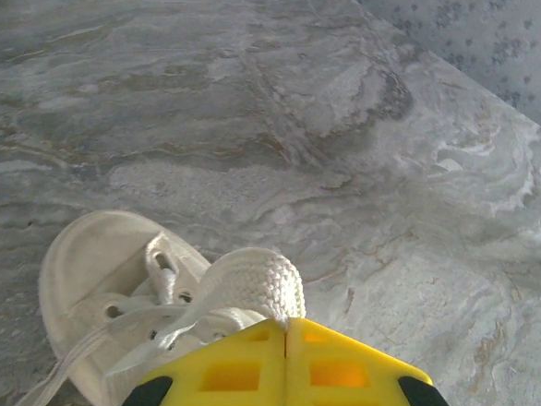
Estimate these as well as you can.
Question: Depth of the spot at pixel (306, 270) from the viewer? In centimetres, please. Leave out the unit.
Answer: 29.8

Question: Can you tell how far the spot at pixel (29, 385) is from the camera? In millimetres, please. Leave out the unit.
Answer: 211

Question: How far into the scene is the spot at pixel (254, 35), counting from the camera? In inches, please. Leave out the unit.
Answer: 19.0

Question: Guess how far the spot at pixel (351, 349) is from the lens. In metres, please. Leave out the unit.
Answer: 0.072

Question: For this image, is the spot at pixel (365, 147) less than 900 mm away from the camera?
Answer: yes

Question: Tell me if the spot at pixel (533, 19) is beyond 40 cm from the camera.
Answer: yes

